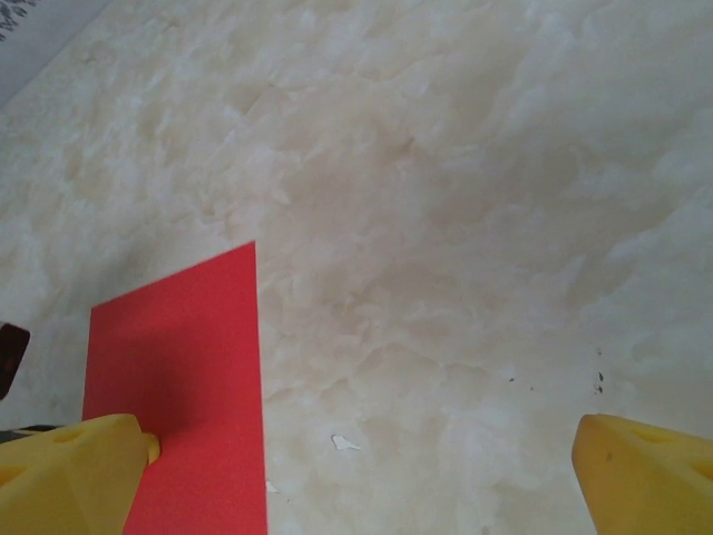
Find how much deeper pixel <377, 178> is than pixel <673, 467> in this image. 16.9 cm
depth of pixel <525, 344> 17.8 cm
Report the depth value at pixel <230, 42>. 34.4 cm
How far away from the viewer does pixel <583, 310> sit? 16.9 cm
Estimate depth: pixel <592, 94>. 18.5 cm
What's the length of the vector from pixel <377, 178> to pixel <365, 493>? 15.7 cm
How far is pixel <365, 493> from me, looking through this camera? 20.1 cm
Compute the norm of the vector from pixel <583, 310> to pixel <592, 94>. 9.3 cm
